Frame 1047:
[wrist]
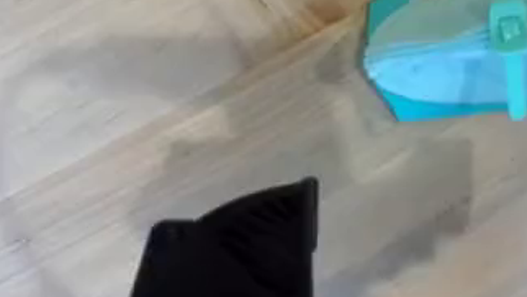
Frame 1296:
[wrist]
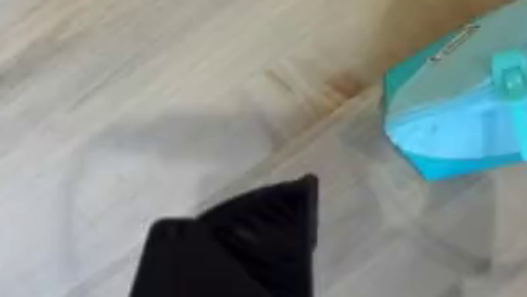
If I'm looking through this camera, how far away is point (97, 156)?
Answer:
approximately 378 mm
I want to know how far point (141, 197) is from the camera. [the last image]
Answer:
approximately 376 mm
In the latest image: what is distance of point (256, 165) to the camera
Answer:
approximately 379 mm
